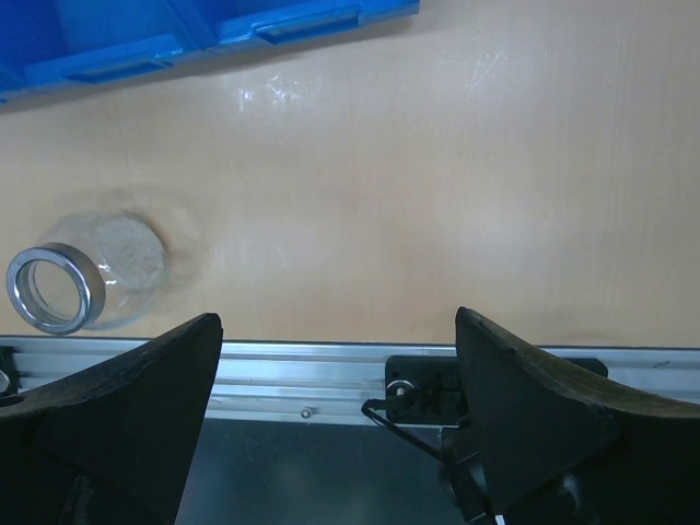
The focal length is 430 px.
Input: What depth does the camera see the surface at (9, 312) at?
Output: 44.8 centimeters.
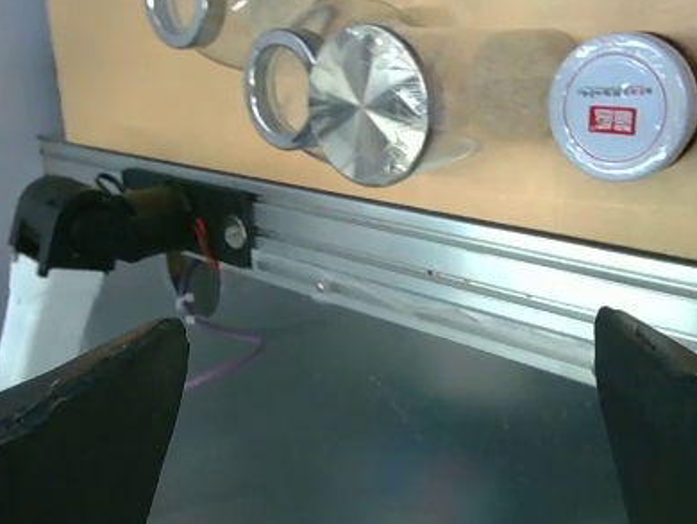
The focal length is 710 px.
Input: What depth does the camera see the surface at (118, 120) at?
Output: 75.2 centimeters.
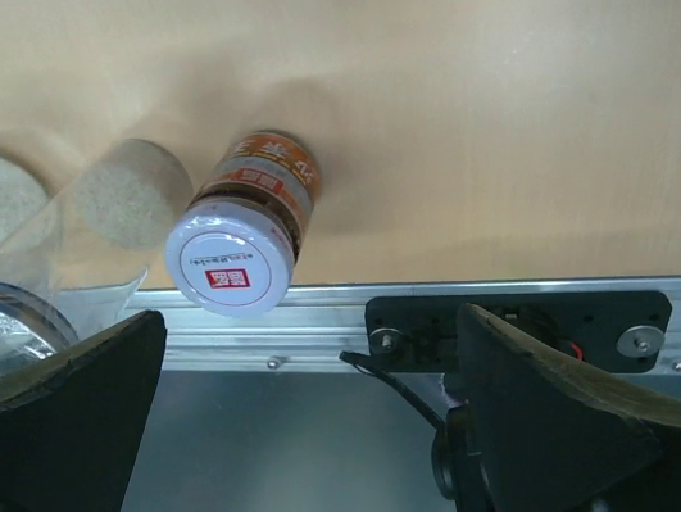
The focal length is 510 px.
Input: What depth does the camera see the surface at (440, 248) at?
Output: 32.6 centimeters.
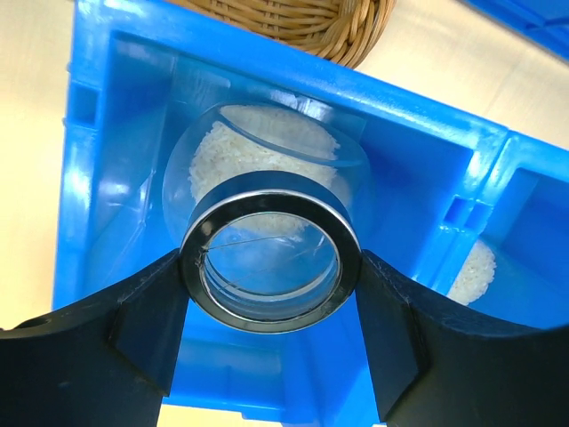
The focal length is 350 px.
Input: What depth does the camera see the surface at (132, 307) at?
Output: 9.2 centimeters.
